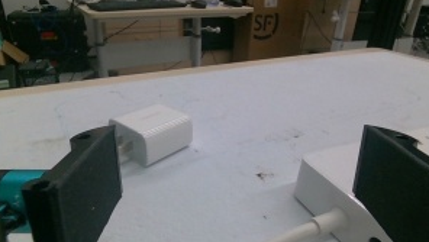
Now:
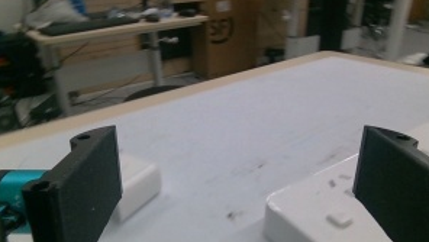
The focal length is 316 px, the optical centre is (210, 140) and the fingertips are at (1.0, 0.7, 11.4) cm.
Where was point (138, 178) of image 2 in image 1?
[171, 125]
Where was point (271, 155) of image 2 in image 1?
[309, 128]
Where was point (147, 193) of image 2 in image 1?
[176, 144]
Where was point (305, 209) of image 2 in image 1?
[343, 171]
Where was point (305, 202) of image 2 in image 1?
[344, 164]
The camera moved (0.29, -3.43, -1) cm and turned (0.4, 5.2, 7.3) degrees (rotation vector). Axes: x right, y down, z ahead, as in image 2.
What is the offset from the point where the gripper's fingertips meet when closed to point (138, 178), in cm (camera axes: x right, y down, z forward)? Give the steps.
Same point in image 1: (171, 125)
Lens distortion: small
Without the rotation = (171, 125) rotated by (-0.4, -5.2, -7.3) degrees = (140, 134)
Disparity in y = 134 - 178 = -44 px
Pixels from centre = 134 - 140 = -6 px
Depth = (focal length × move down - pixels from centre × move ahead) / disparity = (316 × (-3.43) - (-6) × (-1)) / (-44) = (-1083.88 - 6) / (-44) = -1089.88 / (-44) = 24.8 cm
Right of the camera = (x - centre x) × depth / focal length = (138 - 210) × 24.8 / 316 = -5.7 cm
Down from the camera = (y - centre y) × depth / focal length = (178 - 140) × 24.8 / 316 = 3.0 cm
Offset = (right, down, depth) - fingertips = (-5.7, 3.0, 24.8) - (1.0, 0.7, 11.4) = (-6.7, 2.3, 13.4) cm
Between the fingers? no
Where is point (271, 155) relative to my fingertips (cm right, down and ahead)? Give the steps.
Same point in image 1: (309, 128)
Lens distortion: small
Without the rotation = (309, 128) rotated by (-0.4, -5.2, -7.3) degrees = (276, 120)
Disparity in y = 120 - 155 = -35 px
Pixels from centre = 120 - 140 = -20 px
Depth = (focal length × move down - pixels from centre × move ahead) / disparity = (316 × (-3.43) - (-20) × (-1)) / (-35) = (-1083.88 - 20) / (-35) = -1103.88 / (-35) = 31.5 cm
Right of the camera = (x - centre x) × depth / focal length = (271 - 210) × 31.5 / 316 = 6.1 cm
Down from the camera = (y - centre y) × depth / focal length = (155 - 140) × 31.5 / 316 = 1.5 cm
Offset = (right, down, depth) - fingertips = (6.1, 1.5, 31.5) - (1.0, 0.7, 11.4) = (5.1, 0.8, 20.1) cm
Between the fingers? no
